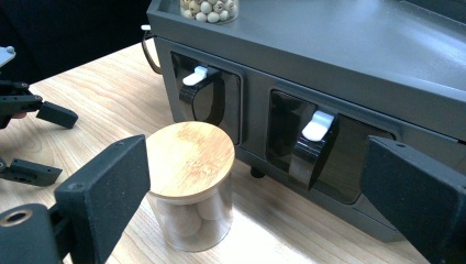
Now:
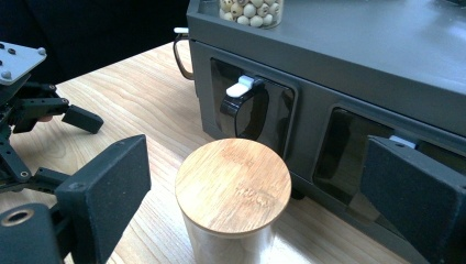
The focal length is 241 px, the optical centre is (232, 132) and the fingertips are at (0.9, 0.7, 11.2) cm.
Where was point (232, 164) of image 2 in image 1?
[185, 143]
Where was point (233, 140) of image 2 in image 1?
[188, 123]
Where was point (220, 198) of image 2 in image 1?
[172, 170]
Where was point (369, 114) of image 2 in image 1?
[299, 94]
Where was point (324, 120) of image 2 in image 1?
[266, 101]
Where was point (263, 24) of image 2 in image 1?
[219, 20]
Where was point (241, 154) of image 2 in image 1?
[194, 134]
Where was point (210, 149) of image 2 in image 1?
[167, 131]
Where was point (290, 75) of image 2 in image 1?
[236, 63]
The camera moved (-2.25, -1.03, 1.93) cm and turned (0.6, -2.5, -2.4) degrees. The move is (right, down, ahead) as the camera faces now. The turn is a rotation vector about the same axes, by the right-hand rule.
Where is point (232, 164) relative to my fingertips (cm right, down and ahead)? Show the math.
Match in image 1: (185, 143)
Lens distortion: small
Without the rotation = (185, 143) rotated by (-0.6, 2.5, 2.4) degrees = (195, 144)
Disparity in x = 195 - 232 = -37 px
Pixels from centre = 195 - 232 = -37 px
Depth = (focal length × move right - pixels from centre × move ahead) / disparity = (241 × (-2.25) - (-37) × 1.93) / (-37) = (-542.25 - (-71.41)) / (-37) = -470.84 / (-37) = 12.7 cm
Right of the camera = (x - centre x) × depth / focal length = (232 - 232) × 12.7 / 241 = 0.0 cm
Down from the camera = (y - centre y) × depth / focal length = (164 - 132) × 12.7 / 241 = 1.7 cm
From the fingertips = (right, down, depth) - fingertips = (0.0, 1.7, 12.7) - (0.9, 0.7, 11.2) = (-0.9, 1.0, 1.5) cm
Between the fingers? maybe
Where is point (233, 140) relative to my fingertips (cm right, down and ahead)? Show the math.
Match in image 1: (188, 123)
Lens distortion: small
Without the rotation = (188, 123) rotated by (-0.6, 2.5, 2.4) degrees = (199, 124)
Disparity in x = 199 - 233 = -34 px
Pixels from centre = 199 - 232 = -33 px
Depth = (focal length × move right - pixels from centre × move ahead) / disparity = (241 × (-2.25) - (-33) × 1.93) / (-34) = (-542.25 - (-63.69)) / (-34) = -478.56 / (-34) = 14.1 cm
Right of the camera = (x - centre x) × depth / focal length = (233 - 232) × 14.1 / 241 = 0.1 cm
Down from the camera = (y - centre y) × depth / focal length = (140 - 132) × 14.1 / 241 = 0.5 cm
From the fingertips = (right, down, depth) - fingertips = (0.1, 0.5, 14.1) - (0.9, 0.7, 11.2) = (-0.8, -0.2, 2.9) cm
Between the fingers? no
